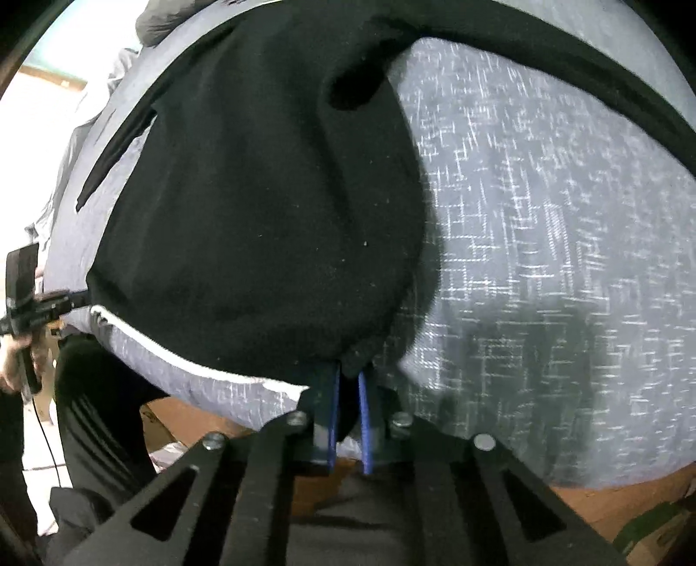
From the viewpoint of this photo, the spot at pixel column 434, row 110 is 12.0 centimeters away.
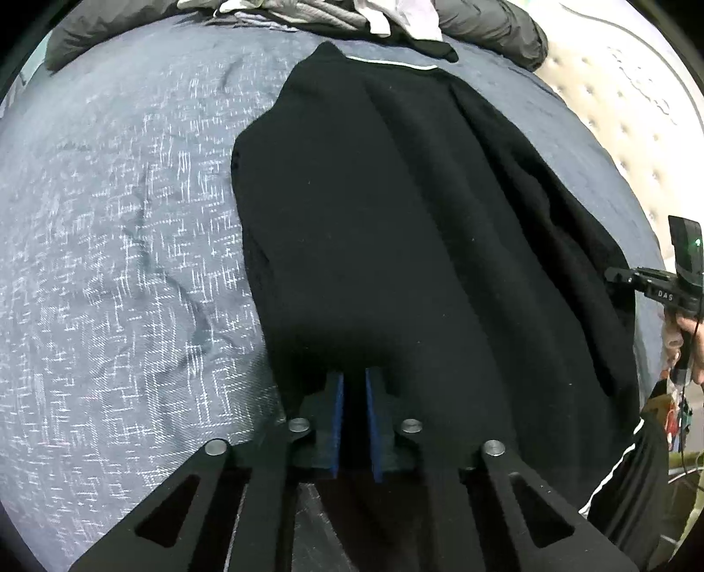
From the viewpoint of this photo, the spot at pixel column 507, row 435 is 14.2 centimeters away.
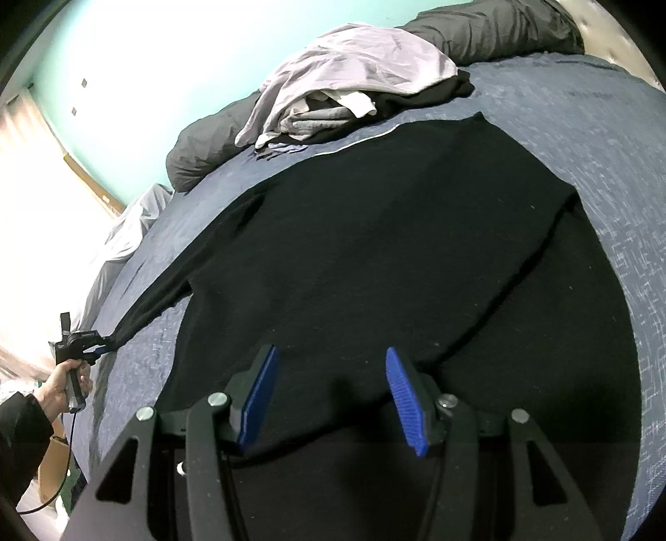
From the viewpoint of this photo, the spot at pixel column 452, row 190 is 20.4 centimeters away.
